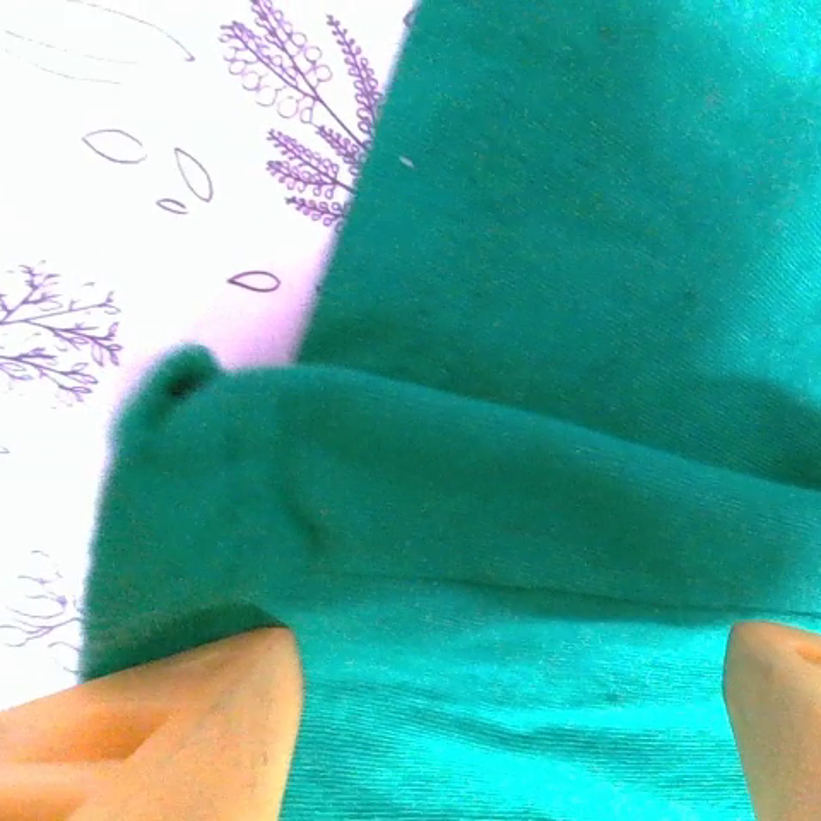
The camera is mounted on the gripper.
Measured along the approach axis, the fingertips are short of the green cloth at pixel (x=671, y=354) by two centimetres.
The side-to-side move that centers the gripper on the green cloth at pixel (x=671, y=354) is two centimetres to the right.
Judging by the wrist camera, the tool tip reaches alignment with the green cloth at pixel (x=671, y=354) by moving up.
